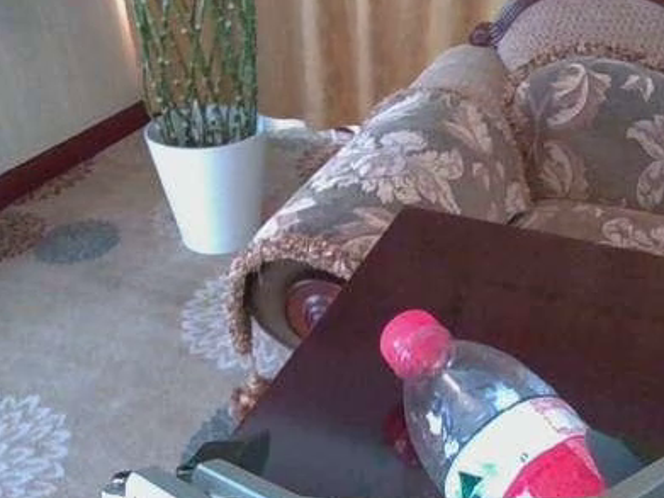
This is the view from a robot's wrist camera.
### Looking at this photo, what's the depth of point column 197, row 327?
Roughly 168 cm

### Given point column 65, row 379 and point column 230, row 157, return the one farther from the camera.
Point column 230, row 157

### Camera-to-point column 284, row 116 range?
Roughly 254 cm

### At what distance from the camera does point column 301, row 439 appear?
Roughly 33 cm

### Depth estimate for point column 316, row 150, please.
Roughly 248 cm

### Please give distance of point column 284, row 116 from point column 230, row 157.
Roughly 78 cm

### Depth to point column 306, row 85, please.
Roughly 239 cm

